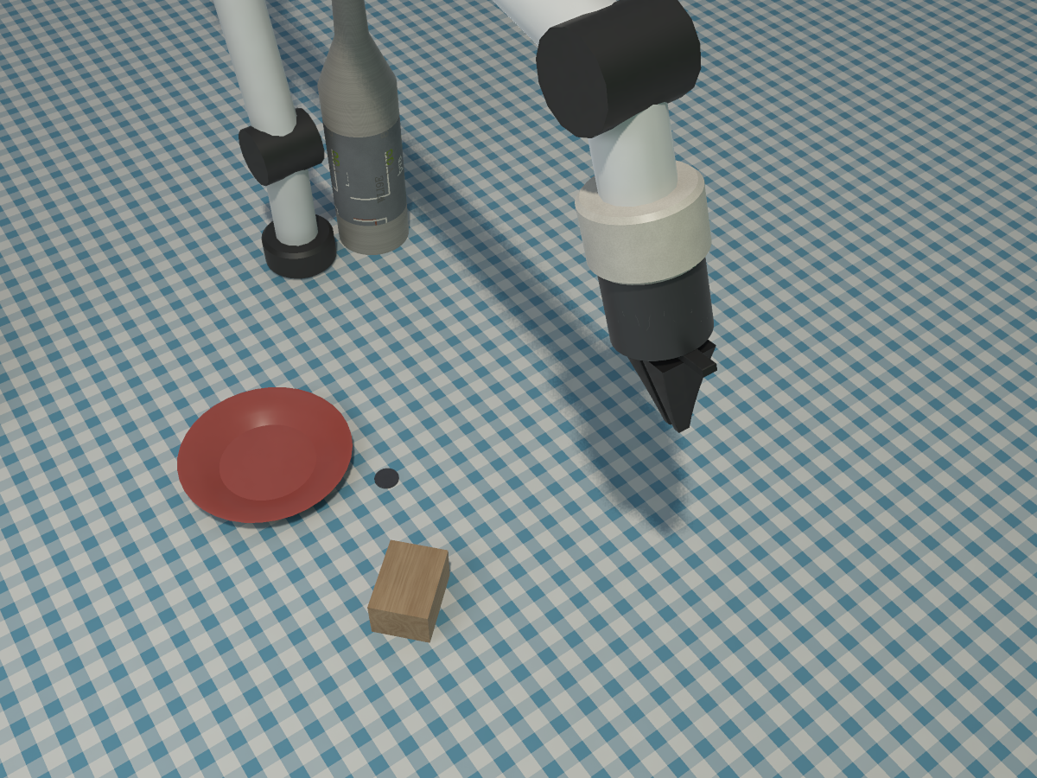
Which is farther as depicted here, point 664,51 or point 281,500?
point 281,500

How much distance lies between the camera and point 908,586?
2.955ft

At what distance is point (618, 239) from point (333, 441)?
47.5cm

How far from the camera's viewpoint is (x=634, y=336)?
2.040 ft

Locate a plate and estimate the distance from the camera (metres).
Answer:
(264,455), 0.979 metres

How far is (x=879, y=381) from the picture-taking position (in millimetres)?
1053

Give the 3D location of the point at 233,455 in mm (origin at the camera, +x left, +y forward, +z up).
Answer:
(255, 978, -60)

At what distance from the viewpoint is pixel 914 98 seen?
137.5cm

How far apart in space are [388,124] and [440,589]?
1.517 feet

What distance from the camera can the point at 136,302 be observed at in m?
1.114

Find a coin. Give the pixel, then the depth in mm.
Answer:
[386, 478], 966 mm

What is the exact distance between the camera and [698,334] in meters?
0.625

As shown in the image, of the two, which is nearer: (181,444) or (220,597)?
(220,597)

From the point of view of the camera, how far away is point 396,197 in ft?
3.701

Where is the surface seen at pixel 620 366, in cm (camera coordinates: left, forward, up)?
(-10.0, 106.2, 2.1)

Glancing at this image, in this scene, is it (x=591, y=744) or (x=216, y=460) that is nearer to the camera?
(x=591, y=744)

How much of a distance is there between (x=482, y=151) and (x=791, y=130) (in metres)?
0.376

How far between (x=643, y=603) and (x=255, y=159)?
0.550 meters

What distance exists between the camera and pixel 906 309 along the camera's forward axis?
1120mm
